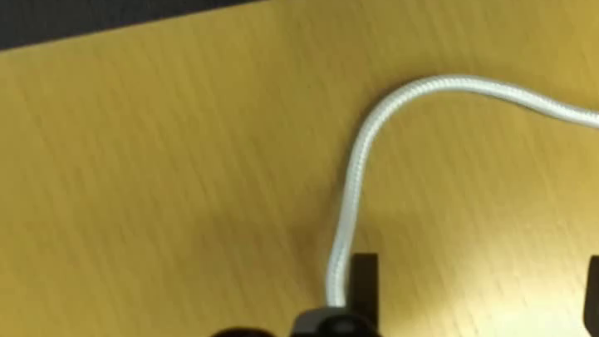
Need depth of the spot at <16, 101> from the camera. [metres]
The depth is 0.225 meters.
Need depth of the spot at <468, 281> from the camera. [metres]
The depth is 0.227 meters.
Need depth of the spot at <324, 200> from the camera. [metres]
The depth is 0.227 meters.
Need depth of the spot at <537, 285> from the camera. [metres]
The depth is 0.228 meters.
Need depth of the spot at <159, 245> from the camera. [metres]
The depth is 0.224 meters.
Need depth of the spot at <187, 174> from the camera. [metres]
The depth is 0.227 meters.
Between the spot at <468, 281> and the spot at <324, 200>, what's the distance (metres)?
roughly 0.064 meters
What's the depth of the spot at <125, 11> in this frame (metres)?
The spot at <125, 11> sits about 1.164 meters away.
